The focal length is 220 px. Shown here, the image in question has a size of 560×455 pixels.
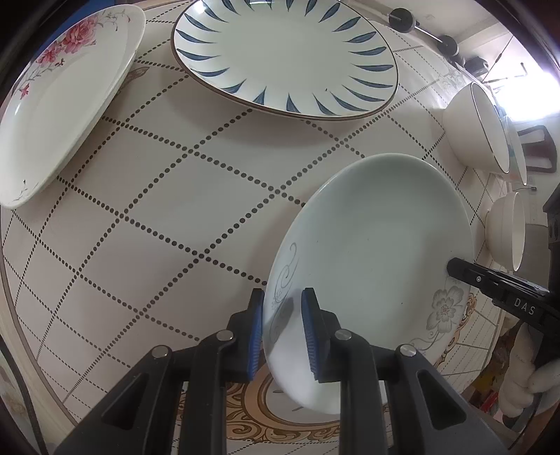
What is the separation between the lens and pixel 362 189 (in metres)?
0.13

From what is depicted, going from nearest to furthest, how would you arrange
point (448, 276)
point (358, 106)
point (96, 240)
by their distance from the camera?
point (96, 240) → point (358, 106) → point (448, 276)

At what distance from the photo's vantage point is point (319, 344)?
71 millimetres

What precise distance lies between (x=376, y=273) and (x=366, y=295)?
1.8cm

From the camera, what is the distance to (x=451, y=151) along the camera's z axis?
0.18 m

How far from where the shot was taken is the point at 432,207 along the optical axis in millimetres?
140

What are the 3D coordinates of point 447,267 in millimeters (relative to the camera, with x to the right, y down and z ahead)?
(148, 26, 148)

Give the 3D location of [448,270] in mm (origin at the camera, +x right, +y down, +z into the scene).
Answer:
(149, 29, 148)

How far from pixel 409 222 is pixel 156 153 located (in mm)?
188

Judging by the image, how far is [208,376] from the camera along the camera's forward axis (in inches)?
2.13

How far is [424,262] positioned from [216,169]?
0.576 feet

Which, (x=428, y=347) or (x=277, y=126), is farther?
(x=428, y=347)

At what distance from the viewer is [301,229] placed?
0.370 feet

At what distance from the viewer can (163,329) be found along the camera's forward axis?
0.12 metres

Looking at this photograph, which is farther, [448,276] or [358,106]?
[448,276]

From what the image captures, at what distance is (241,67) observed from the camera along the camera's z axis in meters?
0.12

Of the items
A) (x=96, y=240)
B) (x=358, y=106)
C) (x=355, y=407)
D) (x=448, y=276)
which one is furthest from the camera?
(x=448, y=276)

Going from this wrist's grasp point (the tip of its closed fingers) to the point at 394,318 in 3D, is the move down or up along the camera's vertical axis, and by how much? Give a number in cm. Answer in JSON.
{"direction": "down", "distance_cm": 3.2}

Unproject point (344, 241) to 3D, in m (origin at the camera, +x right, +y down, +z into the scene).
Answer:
(0.042, 0.002, 0.137)

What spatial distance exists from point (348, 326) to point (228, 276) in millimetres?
96

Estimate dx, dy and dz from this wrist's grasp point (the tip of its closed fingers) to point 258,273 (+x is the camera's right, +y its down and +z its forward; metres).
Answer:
(-0.014, -0.013, 0.004)

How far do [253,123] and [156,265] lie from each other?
11.2 cm

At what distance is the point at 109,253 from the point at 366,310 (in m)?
0.19

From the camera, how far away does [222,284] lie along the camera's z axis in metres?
0.13

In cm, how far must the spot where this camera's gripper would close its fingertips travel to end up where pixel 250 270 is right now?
2.4

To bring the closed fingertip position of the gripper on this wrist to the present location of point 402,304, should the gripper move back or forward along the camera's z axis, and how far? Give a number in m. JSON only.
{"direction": "forward", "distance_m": 0.023}

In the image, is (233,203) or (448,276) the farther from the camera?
(448,276)
